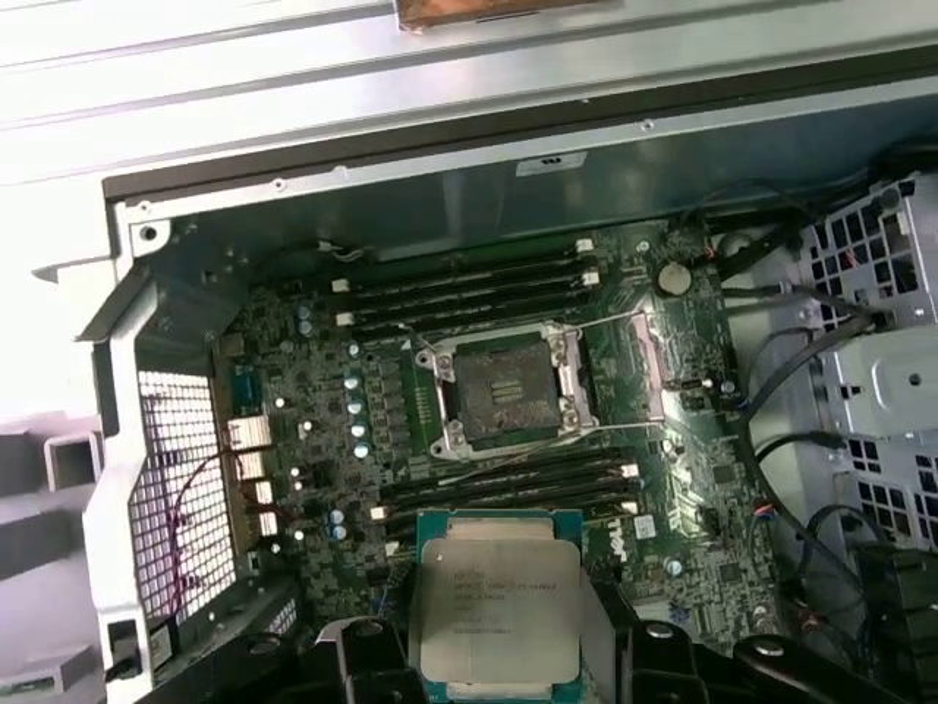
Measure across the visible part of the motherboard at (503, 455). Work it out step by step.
Physical size ≈ 29.5 cm
Edges: (240, 482), (732, 432)
Size in the image = √((732 − 240)² + (482 − 432)²) = 495 px
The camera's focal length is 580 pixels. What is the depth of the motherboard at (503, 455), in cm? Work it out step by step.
Depth = focal length × physical size / size in the image = 580 × 29.5 / 495 = 34.6 cm
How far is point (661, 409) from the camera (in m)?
0.356
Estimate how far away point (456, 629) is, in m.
0.154
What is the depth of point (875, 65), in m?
0.216
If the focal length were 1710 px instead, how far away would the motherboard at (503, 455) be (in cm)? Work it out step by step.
Depth = focal length × physical size / size in the image = 1710 × 29.5 / 495 = 101.9 cm
